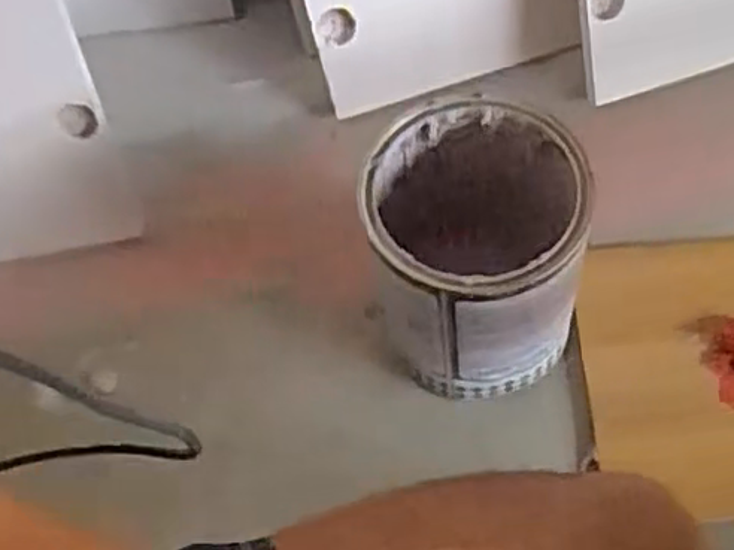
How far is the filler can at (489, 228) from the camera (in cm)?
70.9
